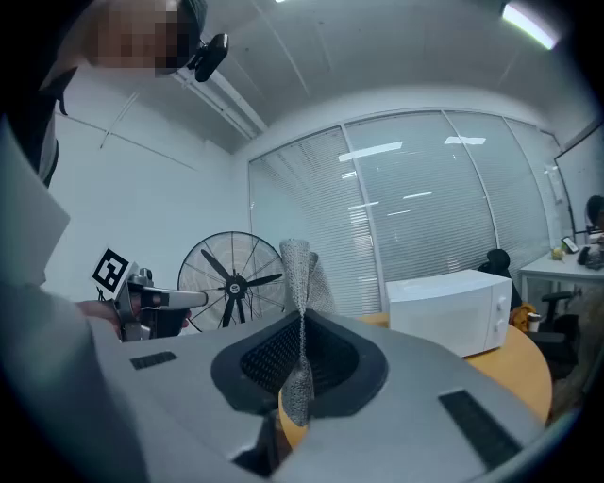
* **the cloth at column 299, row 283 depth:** 4.4 inches
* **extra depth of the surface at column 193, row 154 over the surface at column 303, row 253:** 38.4 inches
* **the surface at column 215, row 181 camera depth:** 52.4 inches
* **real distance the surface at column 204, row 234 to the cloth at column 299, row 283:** 52.5 inches
